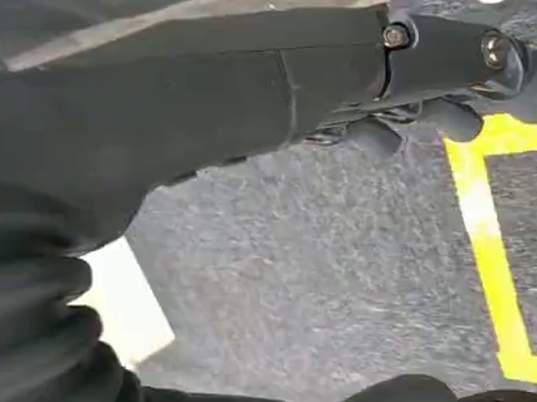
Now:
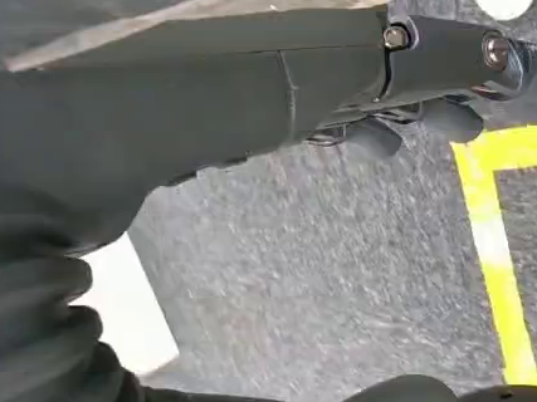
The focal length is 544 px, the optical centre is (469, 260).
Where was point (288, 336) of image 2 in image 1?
[283, 320]
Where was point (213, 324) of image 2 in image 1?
[206, 310]
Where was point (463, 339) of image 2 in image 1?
[457, 323]
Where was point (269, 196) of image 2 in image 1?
[258, 183]
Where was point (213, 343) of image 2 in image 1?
[208, 329]
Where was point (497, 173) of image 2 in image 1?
[488, 159]
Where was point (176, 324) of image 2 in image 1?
[170, 309]
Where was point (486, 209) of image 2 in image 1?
[476, 194]
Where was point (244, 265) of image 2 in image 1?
[236, 252]
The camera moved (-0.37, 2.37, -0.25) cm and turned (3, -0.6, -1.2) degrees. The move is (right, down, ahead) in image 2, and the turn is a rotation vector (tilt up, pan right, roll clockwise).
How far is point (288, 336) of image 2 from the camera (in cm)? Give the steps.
Same point in image 1: (283, 320)
Lens distortion: small
Corrected for the turn = (283, 320) rotated by (-3, 0.6, 1.2) degrees = (287, 345)
Disparity in y = 345 − 336 = 9 px, too small to triangulate
Depth ≈ 137.6 cm
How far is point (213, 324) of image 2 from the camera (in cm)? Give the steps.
Same point in image 1: (206, 310)
Lens distortion: small
Corrected for the turn = (206, 310) rotated by (-3, 0.6, 1.2) degrees = (210, 333)
Disparity in y = 333 − 324 = 9 px, too small to triangulate
Depth ≈ 155.6 cm
